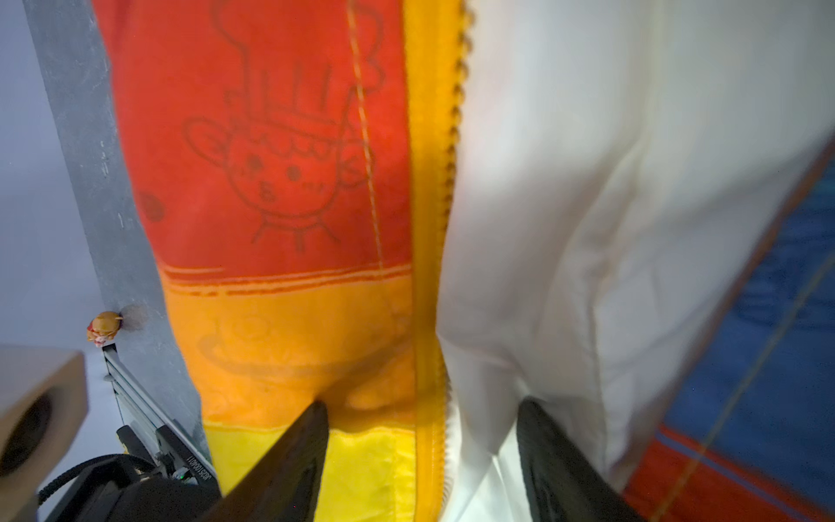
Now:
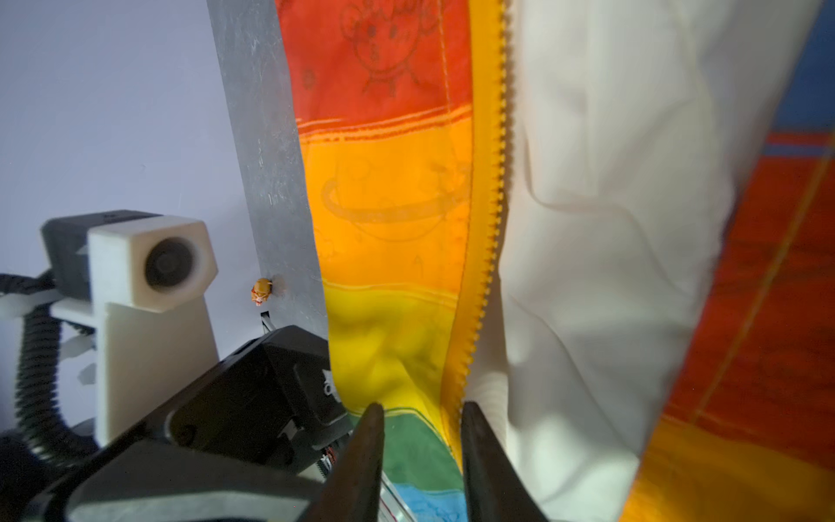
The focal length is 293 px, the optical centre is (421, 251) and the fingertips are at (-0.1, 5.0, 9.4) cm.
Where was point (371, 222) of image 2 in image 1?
[278, 377]
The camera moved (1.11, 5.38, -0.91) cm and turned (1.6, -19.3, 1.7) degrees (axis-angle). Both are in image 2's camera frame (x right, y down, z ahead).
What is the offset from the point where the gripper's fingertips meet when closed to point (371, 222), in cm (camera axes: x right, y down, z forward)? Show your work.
Match in image 1: (278, 377)
Lens distortion: small
Corrected for the turn = (278, 377) rotated by (-1.6, 19.3, -1.7) degrees = (389, 377)
Disparity in y = 377 - 222 = 155 px
Pixels from centre = 377 - 251 = 126 px
Depth = (focal length × move down - pixels from centre × move ahead) / disparity = (293 × 5.38 - 126 × (-0.91)) / 155 = (1576.34 - (-114.66)) / 155 = 1691 / 155 = 10.9 cm
Right of the camera = (x - centre x) × depth / focal length = (371 - 421) × 10.9 / 293 = -1.9 cm
Down from the camera = (y - centre y) × depth / focal length = (222 - 251) × 10.9 / 293 = -1.1 cm
From the fingertips = (right, down, depth) - fingertips = (-1.9, -1.1, 10.9) - (-0.1, 5.0, 9.4) = (-1.8, -6.1, 1.5) cm
Would the fingertips close on that exact spot? no
